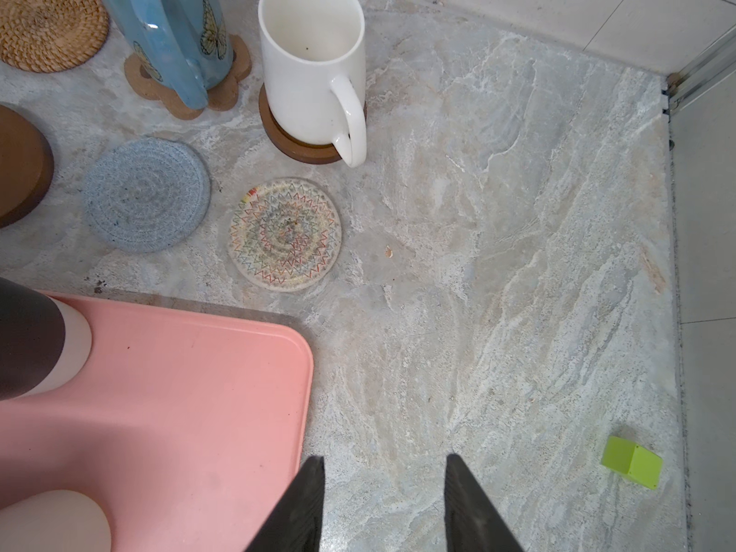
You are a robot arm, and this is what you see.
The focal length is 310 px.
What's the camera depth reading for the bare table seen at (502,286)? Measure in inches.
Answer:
About 12.9 inches.
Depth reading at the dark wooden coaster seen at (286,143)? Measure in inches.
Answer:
About 12.7 inches.
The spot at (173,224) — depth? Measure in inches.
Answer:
About 11.6 inches.
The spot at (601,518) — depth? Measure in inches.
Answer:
About 11.2 inches.
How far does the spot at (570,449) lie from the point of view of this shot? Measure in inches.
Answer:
About 11.6 inches.
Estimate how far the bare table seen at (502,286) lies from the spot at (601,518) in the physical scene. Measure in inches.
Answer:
About 9.1 inches.
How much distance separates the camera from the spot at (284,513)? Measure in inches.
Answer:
About 2.7 inches.
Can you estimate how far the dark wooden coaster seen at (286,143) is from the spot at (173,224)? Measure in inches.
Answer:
About 5.0 inches.
